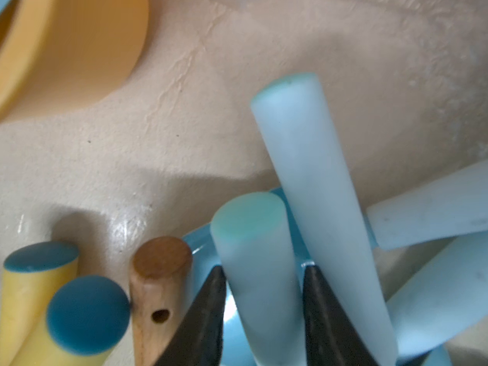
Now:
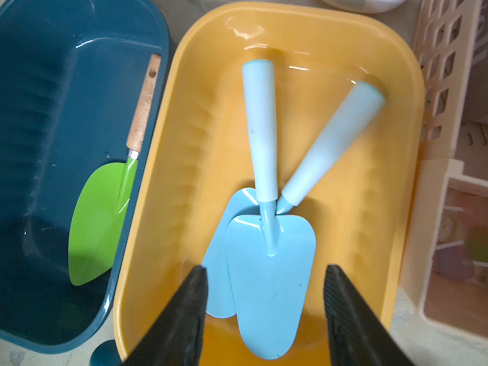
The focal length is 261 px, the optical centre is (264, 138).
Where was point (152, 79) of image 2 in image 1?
out of view
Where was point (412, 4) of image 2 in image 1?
out of view
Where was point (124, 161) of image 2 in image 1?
out of view
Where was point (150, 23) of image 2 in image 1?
out of view
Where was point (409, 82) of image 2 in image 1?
out of view
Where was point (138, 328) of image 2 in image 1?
out of view
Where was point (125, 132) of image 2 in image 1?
out of view
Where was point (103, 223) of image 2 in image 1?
out of view
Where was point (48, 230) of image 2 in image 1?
out of view
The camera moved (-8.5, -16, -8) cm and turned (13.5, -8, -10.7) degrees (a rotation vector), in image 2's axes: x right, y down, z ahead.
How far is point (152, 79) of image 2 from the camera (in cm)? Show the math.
In image 1: out of view, so can't triangulate
Depth ≈ 21.8 cm
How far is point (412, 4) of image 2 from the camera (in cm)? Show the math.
In image 1: out of view, so can't triangulate
Depth ≈ 22.4 cm
